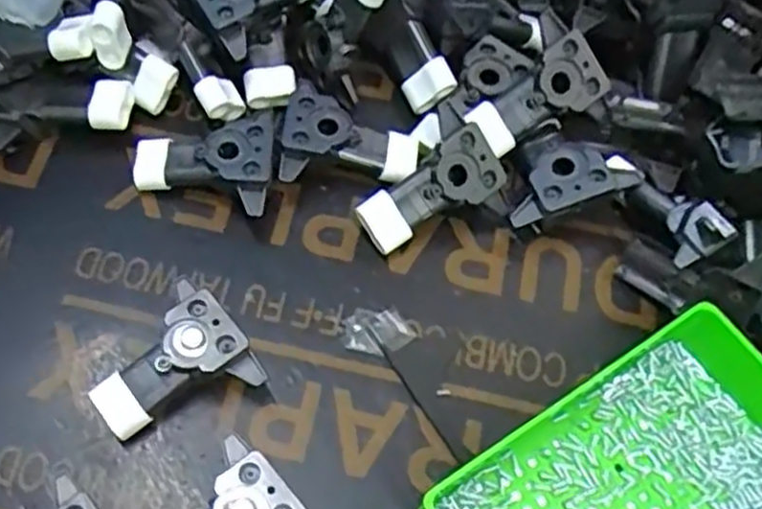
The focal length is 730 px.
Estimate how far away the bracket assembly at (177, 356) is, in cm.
30.8
